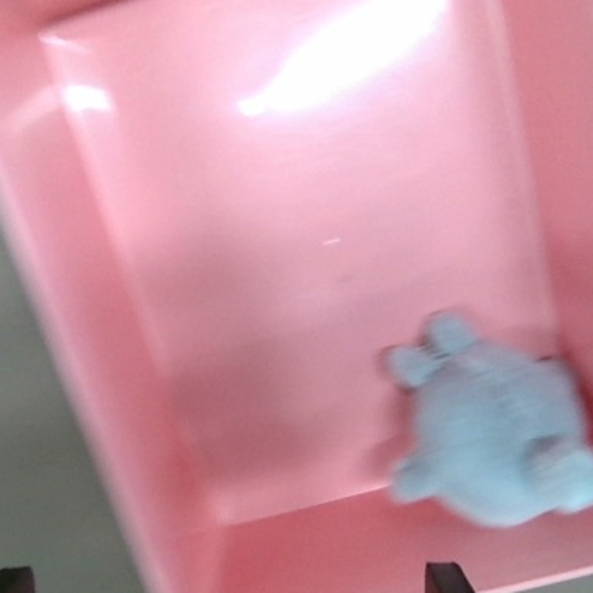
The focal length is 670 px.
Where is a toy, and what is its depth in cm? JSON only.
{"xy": [504, 456], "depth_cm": 31.0}
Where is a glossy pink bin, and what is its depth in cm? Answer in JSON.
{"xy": [268, 143], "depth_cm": 34.1}
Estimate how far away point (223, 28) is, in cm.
32.5
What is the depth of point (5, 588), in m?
0.135
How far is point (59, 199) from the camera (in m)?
0.307
